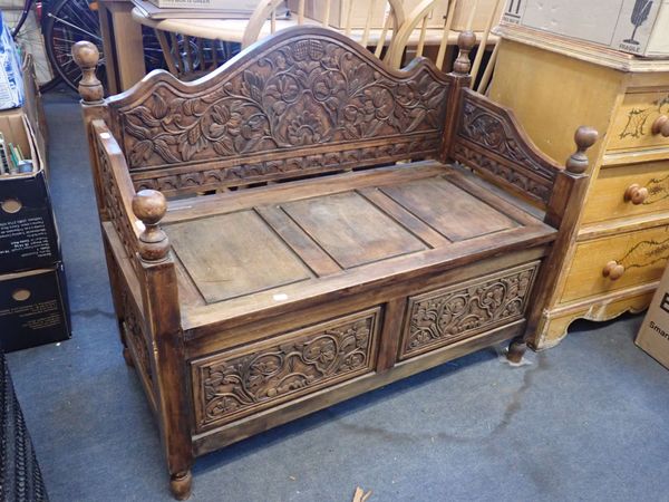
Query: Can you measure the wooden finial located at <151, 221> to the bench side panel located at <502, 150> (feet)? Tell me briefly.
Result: Roughly 4 ft in a straight line.
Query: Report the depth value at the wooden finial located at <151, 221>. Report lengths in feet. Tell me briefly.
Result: I'd say 6 ft.
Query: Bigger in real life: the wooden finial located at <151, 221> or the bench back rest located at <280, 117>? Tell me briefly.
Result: The bench back rest.
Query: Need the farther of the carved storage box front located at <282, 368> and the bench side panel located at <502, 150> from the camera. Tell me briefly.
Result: That's the bench side panel.
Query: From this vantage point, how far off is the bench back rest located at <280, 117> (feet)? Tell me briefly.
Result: About 8 ft from the camera.
